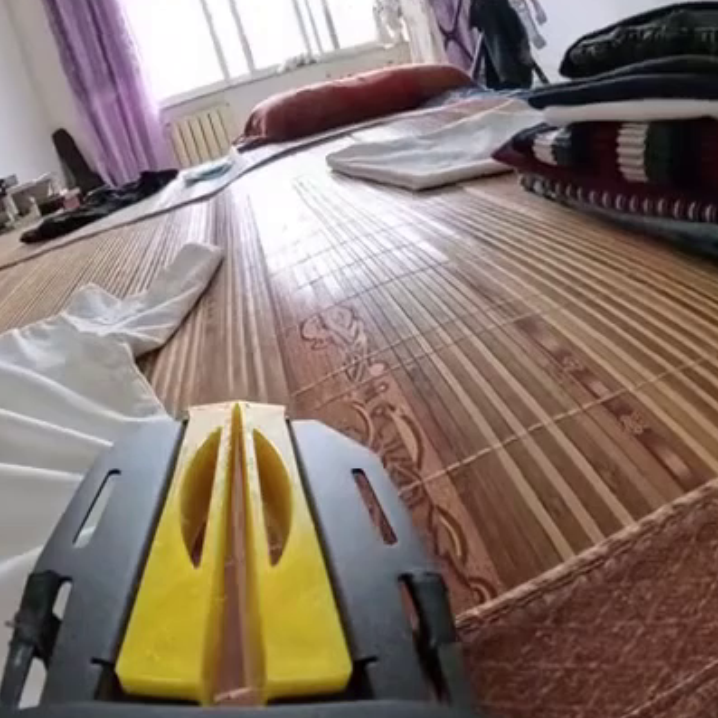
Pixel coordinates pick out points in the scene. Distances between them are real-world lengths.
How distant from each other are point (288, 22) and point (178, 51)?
3.661ft

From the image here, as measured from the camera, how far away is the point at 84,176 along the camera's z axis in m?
4.239

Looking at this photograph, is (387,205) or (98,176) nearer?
(387,205)

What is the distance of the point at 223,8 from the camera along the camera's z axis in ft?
13.490

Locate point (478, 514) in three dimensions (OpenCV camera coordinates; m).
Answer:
(0.048, 0.060, 0.195)

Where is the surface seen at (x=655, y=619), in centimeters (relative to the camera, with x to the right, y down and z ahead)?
(9.5, 7.7, 13.5)

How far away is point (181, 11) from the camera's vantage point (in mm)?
4031

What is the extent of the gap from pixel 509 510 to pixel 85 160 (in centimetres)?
529.6

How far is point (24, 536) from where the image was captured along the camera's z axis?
0.264m

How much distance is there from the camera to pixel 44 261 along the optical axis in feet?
3.375

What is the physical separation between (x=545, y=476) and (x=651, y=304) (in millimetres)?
163

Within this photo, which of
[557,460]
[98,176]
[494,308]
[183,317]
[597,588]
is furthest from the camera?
[98,176]

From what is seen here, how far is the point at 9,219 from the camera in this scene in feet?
7.420

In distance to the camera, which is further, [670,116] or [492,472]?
[670,116]

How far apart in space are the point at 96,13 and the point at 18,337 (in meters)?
4.746

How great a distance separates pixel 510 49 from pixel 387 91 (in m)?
1.556

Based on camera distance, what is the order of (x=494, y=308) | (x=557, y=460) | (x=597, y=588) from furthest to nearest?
(x=494, y=308)
(x=557, y=460)
(x=597, y=588)

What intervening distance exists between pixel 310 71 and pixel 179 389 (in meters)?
4.952

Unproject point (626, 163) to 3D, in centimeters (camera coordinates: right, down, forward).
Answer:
(23.1, -15.7, 39.0)

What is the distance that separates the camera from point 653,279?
1.066ft

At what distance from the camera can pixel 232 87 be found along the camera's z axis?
442.6 centimetres

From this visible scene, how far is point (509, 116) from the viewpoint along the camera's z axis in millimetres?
938
